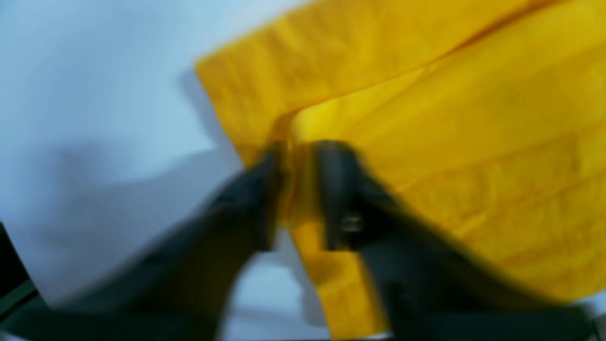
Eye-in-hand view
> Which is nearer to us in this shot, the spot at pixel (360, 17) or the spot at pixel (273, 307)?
The spot at pixel (360, 17)
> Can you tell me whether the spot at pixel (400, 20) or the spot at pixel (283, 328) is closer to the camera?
The spot at pixel (400, 20)
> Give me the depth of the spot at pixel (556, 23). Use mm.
109 mm
